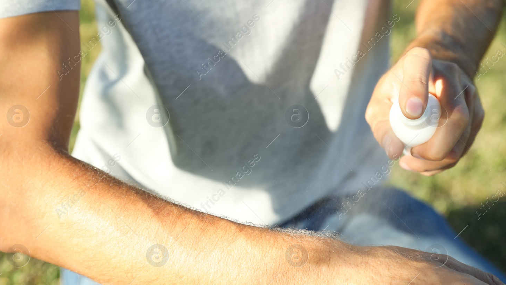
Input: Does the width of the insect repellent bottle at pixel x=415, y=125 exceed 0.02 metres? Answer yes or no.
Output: Yes.
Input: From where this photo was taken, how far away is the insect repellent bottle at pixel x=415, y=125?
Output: 0.415 metres.
